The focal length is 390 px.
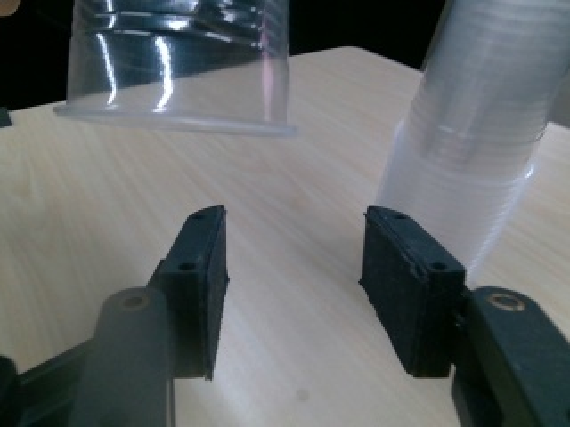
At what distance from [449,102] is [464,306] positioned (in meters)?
0.132

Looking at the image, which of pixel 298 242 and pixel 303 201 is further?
pixel 303 201

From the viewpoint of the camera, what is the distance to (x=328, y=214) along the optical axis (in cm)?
30.1

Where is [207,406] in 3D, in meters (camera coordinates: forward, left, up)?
(0.182, 0.037, -0.092)

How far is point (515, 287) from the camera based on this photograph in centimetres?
25.8

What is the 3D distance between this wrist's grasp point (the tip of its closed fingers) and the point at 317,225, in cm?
18.0

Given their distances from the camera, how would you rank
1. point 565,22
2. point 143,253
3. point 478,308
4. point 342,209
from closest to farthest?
point 478,308
point 565,22
point 143,253
point 342,209

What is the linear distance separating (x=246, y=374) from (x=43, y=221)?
0.189m

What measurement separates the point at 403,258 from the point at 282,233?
0.200 meters

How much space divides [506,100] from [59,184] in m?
0.312

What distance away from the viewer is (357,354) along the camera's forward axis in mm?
211

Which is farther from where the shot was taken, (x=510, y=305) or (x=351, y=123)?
(x=351, y=123)

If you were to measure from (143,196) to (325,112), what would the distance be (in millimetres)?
233

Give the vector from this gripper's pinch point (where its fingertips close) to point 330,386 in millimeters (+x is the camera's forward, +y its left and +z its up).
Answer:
(83, -20, -81)

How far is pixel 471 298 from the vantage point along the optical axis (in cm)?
7.1

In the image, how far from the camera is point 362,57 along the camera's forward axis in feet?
1.994

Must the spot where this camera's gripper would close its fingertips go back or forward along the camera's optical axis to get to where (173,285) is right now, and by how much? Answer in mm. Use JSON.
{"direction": "back", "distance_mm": 41}

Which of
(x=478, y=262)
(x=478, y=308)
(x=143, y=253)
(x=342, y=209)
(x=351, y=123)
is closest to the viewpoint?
(x=478, y=308)

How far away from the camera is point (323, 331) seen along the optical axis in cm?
22.0

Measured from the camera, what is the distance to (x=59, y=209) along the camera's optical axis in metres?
0.282

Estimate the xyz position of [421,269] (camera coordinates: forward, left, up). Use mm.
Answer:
(76, -26, -11)

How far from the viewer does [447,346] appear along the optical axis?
7.7 cm

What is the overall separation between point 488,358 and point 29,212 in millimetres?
311

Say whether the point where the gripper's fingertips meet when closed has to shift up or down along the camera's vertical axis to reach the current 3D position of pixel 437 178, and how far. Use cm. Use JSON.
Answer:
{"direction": "up", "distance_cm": 2.3}

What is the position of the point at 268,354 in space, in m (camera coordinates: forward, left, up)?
(0.206, 0.009, -0.075)

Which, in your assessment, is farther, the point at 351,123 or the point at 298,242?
the point at 351,123

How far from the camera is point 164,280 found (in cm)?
7.2
